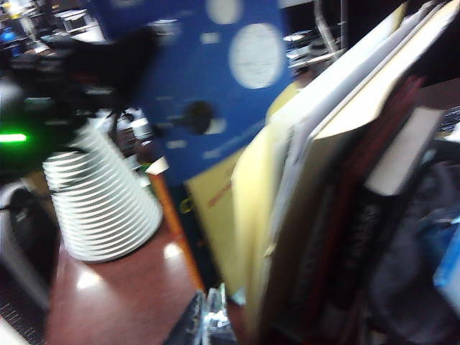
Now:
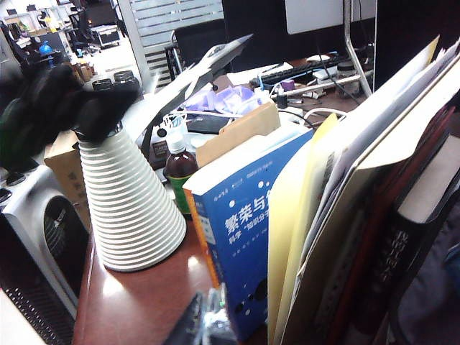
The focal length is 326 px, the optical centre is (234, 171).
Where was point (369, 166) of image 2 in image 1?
[328, 135]
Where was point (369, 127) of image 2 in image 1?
[331, 96]
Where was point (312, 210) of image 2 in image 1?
[275, 186]
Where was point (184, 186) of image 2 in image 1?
[148, 171]
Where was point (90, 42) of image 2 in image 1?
[54, 28]
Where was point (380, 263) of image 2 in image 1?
[350, 239]
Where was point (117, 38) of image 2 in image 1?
[84, 24]
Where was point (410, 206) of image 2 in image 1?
[379, 179]
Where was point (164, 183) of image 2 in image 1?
[135, 171]
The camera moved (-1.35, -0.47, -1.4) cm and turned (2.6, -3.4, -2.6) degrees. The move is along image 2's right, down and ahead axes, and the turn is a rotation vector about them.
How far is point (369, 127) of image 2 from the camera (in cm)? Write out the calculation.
Same point in image 1: (331, 96)
Lens distortion: small
Corrected for the turn = (331, 96) rotated by (-2.6, 3.4, 2.6) degrees = (354, 115)
Shift in x = 354 - 369 = -15 px
Pixels from centre = 354 - 234 = 120 px
Depth = (focal length · move right - pixels from centre · move ahead) / shift = (326 · (-1.35) - 120 · (-1.4)) / (-15) = (-440.1 - (-168)) / (-15) = -272.1 / (-15) = 18.1 cm
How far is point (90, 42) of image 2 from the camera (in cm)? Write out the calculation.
Same point in image 1: (54, 28)
Lens distortion: small
Corrected for the turn = (54, 28) rotated by (-2.6, 3.4, 2.6) degrees = (87, 42)
Shift in x = 87 - 90 = -3 px, too small to triangulate
Depth ≈ 543.8 cm
